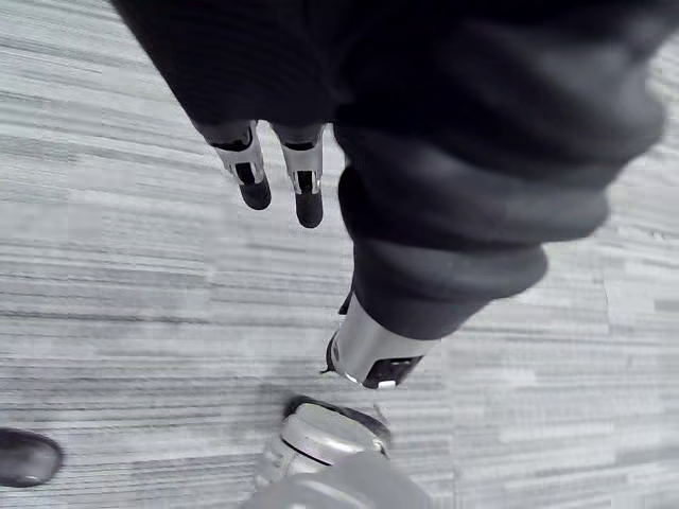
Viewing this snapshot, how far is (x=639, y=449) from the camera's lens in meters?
0.74

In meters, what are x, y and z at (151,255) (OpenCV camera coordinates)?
(-0.320, -0.020, 0.511)

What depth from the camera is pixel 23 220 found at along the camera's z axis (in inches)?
18.41

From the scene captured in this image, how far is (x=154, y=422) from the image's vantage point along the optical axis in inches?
18.35

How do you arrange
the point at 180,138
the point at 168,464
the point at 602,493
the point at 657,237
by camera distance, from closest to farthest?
the point at 168,464 < the point at 180,138 < the point at 602,493 < the point at 657,237

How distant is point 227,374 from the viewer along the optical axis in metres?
0.51

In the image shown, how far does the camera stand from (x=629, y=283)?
2.789 ft

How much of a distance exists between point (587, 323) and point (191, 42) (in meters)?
0.95

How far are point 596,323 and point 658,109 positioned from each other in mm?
919

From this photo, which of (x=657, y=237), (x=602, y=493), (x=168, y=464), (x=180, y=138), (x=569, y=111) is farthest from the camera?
(x=657, y=237)

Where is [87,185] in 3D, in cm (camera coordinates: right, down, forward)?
(-41.8, -13.1, 50.4)

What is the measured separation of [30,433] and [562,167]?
25.18 inches

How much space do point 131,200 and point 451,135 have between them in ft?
1.97

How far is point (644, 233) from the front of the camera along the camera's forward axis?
36.00 inches

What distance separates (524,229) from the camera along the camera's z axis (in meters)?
0.07

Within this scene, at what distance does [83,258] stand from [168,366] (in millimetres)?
209

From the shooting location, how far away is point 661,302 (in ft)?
2.87

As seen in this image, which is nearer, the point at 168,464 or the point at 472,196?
the point at 472,196

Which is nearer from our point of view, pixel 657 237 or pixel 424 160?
pixel 424 160

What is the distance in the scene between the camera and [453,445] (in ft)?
1.98

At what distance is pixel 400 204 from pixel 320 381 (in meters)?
0.53

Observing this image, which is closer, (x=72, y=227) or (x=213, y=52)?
(x=213, y=52)

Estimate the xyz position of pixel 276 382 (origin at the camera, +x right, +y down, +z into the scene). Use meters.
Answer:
(-0.122, 0.191, 0.528)
